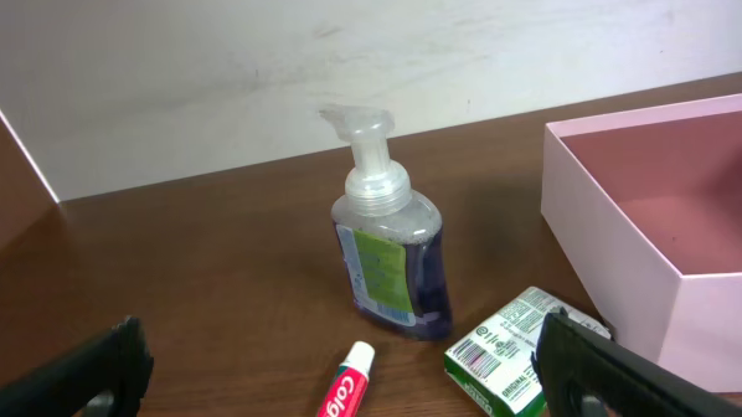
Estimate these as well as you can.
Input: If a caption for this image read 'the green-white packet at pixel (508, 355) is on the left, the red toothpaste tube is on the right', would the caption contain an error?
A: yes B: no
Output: A
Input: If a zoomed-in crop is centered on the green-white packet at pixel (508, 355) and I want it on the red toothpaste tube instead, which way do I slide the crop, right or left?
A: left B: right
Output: A
